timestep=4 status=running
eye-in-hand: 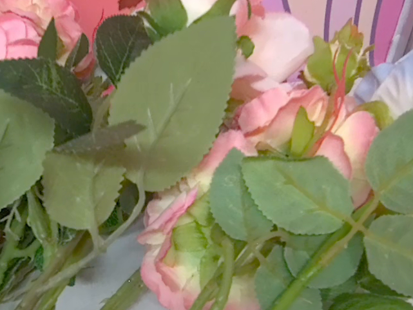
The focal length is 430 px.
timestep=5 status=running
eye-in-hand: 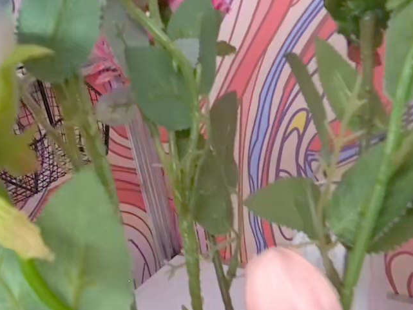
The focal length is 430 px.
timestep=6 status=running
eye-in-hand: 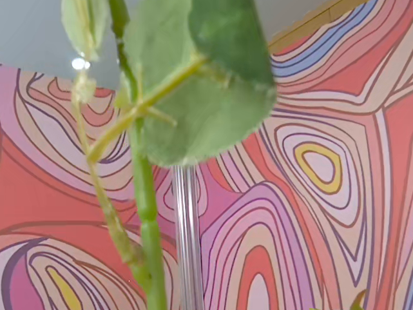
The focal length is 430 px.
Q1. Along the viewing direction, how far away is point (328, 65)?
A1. ~732 mm

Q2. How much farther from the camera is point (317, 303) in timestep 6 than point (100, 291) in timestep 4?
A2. 459 mm

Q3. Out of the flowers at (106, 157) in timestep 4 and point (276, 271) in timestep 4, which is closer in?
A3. The flowers at (106, 157) in timestep 4

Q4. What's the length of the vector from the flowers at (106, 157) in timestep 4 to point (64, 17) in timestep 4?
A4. ~154 mm

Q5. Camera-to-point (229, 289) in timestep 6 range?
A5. ~809 mm

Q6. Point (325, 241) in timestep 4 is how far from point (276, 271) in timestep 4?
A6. ~25 mm

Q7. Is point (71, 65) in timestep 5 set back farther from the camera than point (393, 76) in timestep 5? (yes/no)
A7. No

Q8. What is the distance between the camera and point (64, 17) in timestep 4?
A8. ~274 mm

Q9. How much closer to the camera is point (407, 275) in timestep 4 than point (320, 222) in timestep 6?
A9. 514 mm

